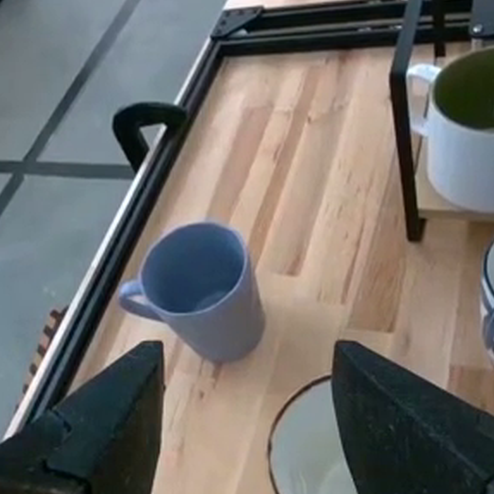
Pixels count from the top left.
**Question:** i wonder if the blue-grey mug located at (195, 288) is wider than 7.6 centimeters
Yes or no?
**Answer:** Yes.

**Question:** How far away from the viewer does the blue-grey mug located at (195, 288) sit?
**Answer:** 48.1 centimeters.

